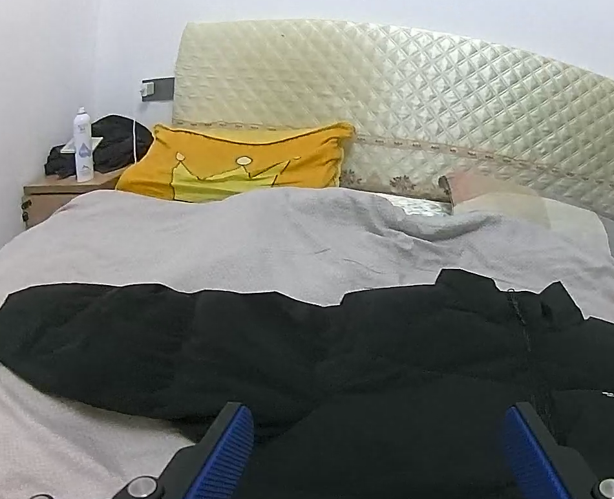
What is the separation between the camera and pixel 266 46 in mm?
1123

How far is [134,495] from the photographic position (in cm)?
6.7

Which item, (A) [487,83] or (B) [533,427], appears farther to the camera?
(A) [487,83]

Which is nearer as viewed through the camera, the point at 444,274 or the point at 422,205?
the point at 444,274

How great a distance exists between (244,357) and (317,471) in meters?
0.125

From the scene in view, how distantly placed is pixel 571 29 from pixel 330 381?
51.87 inches

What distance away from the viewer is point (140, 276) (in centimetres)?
58.7

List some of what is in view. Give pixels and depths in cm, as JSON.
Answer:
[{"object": "nightstand", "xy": [57, 196], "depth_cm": 108.9}, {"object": "black puffer jacket", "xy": [446, 355], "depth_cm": 38.8}, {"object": "yellow crown pillow", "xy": [232, 167], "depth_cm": 105.0}, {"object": "quilted headboard", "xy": [446, 95], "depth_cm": 106.7}, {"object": "grey bedspread", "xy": [251, 251], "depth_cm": 61.1}]

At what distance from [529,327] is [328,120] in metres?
0.896

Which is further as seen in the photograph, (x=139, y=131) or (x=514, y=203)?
(x=139, y=131)

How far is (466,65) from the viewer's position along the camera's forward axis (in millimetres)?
1022

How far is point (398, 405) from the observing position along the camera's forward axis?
0.320 m

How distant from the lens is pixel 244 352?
13.73 inches

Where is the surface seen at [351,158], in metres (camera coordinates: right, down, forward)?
(0.129, -0.276, 1.181)

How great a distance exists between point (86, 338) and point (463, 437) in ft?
1.261

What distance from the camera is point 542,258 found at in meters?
0.663

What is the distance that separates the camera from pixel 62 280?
58.2 cm

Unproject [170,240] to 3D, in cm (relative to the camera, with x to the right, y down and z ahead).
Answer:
(-24.4, -2.2, 68.5)
